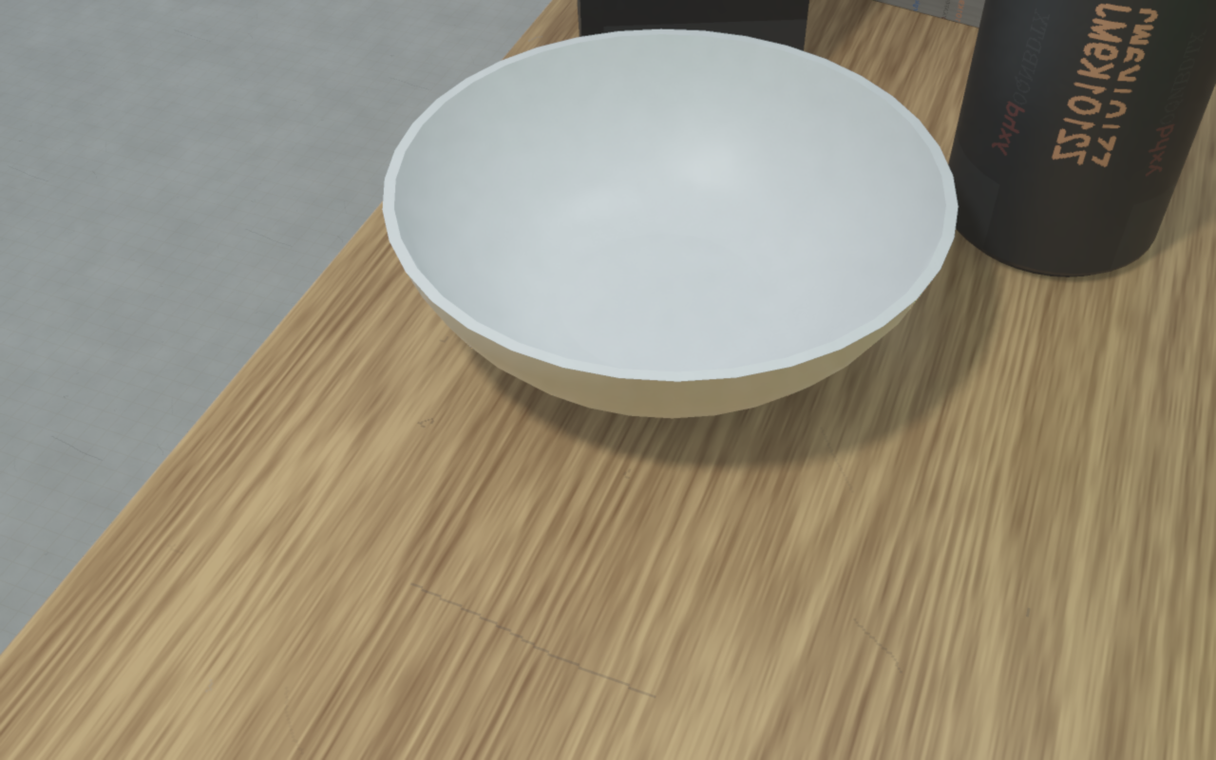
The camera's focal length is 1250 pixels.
- closer one? the spot at column 602, row 159 / the spot at column 1032, row 434
- the spot at column 1032, row 434
- How far away does the bowl at pixel column 669, row 218 sit from the point where this was shot?
- roughly 0.393 m
- Give the depth of the spot at column 1054, row 374 relative to the camera.
- roughly 0.350 m
- Which one is more in the foreground, the spot at column 601, row 21 or the spot at column 842, row 91?
- the spot at column 842, row 91
